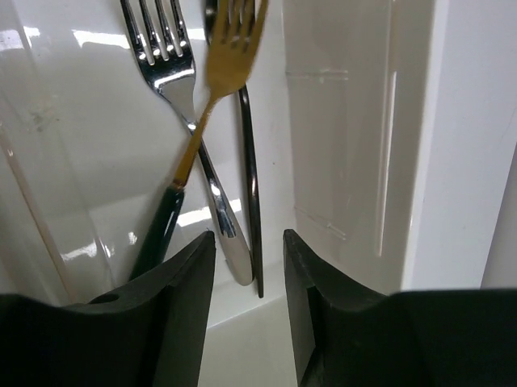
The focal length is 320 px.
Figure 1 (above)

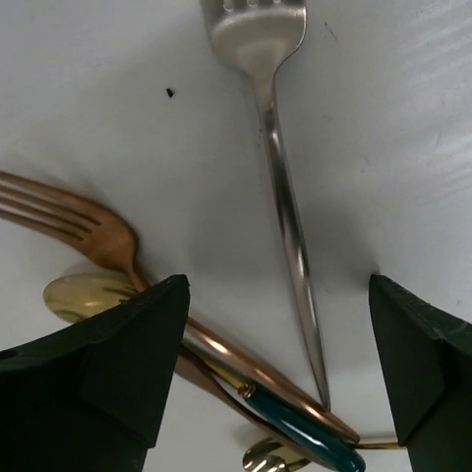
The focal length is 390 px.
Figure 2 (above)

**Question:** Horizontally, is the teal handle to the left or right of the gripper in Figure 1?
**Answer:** left

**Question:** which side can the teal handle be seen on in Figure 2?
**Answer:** right

